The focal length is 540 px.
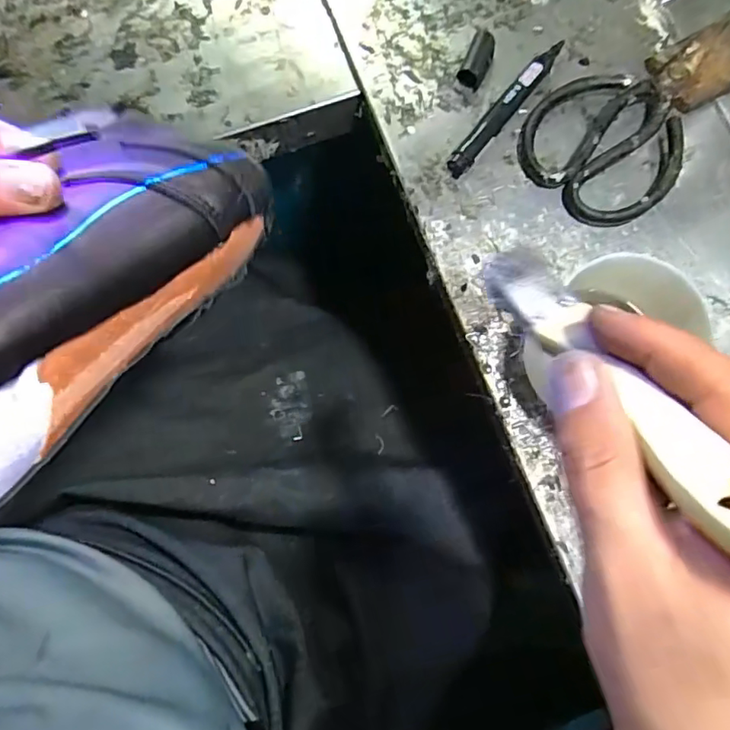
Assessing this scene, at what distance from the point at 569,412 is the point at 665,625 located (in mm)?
59

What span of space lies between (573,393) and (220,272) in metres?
0.155

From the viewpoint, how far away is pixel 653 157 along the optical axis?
383mm

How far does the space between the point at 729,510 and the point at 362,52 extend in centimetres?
39.4

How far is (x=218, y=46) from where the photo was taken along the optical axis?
41.7cm

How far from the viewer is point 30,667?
0.886ft

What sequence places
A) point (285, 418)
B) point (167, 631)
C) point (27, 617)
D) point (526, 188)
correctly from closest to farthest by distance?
point (27, 617) → point (167, 631) → point (526, 188) → point (285, 418)

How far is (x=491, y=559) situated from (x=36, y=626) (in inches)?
12.21

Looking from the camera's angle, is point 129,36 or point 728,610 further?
point 129,36

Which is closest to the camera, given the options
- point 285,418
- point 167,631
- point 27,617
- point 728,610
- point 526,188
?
point 728,610

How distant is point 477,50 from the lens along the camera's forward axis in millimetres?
382

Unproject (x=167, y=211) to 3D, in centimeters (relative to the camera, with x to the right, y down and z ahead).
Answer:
(-6.9, -5.4, 19.2)

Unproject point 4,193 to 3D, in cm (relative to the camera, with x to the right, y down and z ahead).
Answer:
(-10.3, -4.9, 15.9)

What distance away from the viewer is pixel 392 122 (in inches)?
15.36

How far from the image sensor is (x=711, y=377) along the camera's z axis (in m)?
0.143

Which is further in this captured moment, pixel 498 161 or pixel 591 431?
pixel 498 161

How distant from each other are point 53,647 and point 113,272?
231 millimetres

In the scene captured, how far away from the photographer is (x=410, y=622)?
42.2 centimetres

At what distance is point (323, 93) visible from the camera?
1.321ft

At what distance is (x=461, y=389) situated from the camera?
52.0 cm

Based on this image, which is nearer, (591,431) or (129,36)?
(591,431)

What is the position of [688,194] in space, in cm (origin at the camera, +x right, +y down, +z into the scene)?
(23.3, -12.2, 38.0)

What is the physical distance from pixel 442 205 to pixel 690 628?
30.5 centimetres
